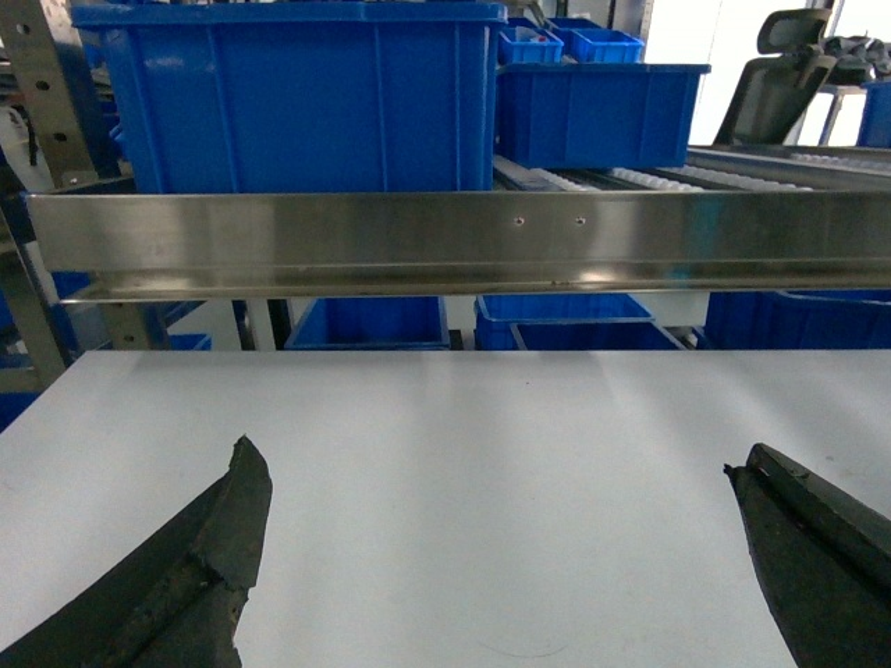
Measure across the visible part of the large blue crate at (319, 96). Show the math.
Physical size ≈ 32.4 cm
Opposite edges: (115, 98), (492, 95)
Size in pixels = √((492 − 115)² + (98 − 95)²) = 377 px
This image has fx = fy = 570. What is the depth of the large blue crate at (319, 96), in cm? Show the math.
Depth = focal length × physical size ÷ size in pixels = 570 × 32.4 ÷ 377 = 49.0 cm
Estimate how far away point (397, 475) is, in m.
0.456
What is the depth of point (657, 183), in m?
0.836
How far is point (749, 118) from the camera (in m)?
2.149
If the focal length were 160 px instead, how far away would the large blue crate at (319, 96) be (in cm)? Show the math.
Depth = focal length × physical size ÷ size in pixels = 160 × 32.4 ÷ 377 = 13.8 cm
